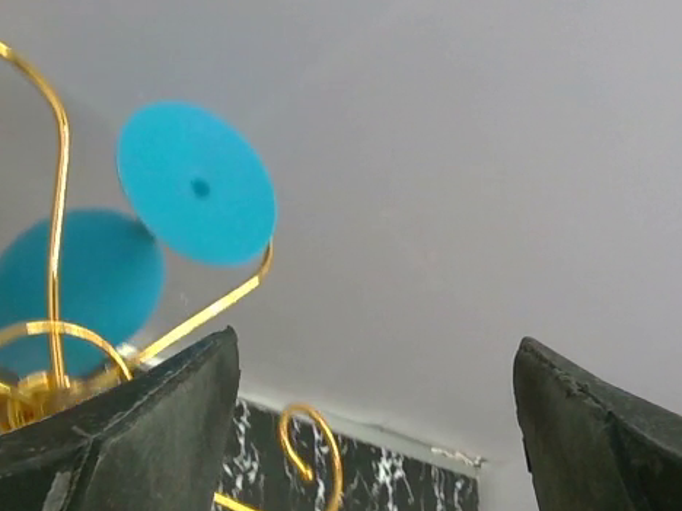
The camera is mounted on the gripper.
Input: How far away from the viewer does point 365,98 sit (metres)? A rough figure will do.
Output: 0.35 m
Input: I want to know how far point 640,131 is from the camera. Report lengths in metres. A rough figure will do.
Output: 0.36 m
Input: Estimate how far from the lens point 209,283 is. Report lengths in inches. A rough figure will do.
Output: 20 in
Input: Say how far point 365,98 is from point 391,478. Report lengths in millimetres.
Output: 602 mm
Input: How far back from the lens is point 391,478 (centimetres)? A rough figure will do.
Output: 79 cm
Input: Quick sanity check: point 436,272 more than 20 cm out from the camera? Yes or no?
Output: yes
